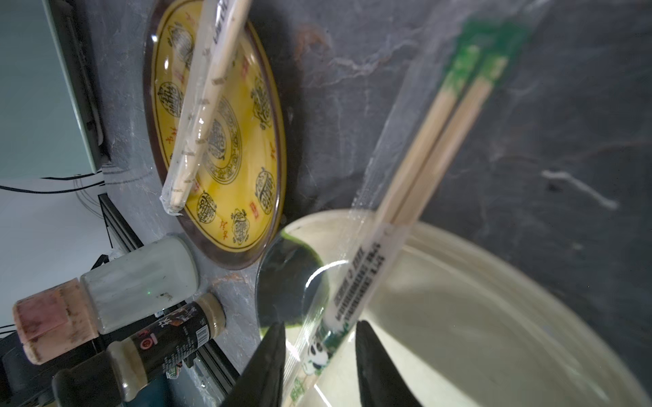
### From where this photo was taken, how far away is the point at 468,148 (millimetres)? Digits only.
69

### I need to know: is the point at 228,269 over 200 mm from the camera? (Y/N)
N

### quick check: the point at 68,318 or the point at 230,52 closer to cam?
point at 230,52

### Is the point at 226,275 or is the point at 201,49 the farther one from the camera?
point at 226,275

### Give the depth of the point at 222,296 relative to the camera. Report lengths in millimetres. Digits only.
211

